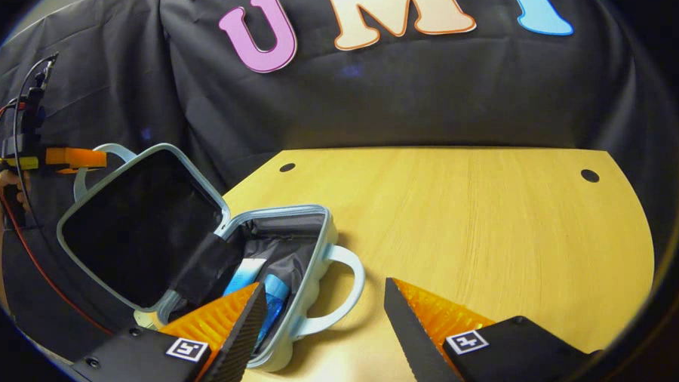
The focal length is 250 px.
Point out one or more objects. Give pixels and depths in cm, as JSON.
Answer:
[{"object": "light wooden table", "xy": [480, 230], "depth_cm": 36.9}]

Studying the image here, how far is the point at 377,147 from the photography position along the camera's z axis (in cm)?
74.0

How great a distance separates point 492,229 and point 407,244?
159 mm

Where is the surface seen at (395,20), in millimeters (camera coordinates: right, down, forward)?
(157, -491, 468)

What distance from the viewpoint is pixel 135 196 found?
0.290 m

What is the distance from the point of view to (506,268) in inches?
11.39

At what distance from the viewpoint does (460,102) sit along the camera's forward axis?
1.803 feet

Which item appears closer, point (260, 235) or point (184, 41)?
point (260, 235)

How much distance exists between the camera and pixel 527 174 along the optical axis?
1.466 ft

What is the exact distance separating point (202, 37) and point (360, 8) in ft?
2.032

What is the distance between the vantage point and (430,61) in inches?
20.17

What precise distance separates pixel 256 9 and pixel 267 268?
2.705ft

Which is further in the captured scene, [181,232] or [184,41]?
[184,41]

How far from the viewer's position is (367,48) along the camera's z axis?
54.4 centimetres

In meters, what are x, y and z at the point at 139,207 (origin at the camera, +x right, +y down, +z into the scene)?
(-0.322, 0.034, 0.294)

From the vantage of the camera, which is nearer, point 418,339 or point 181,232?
point 418,339

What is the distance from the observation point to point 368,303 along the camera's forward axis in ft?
1.034

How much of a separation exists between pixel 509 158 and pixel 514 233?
0.943 feet
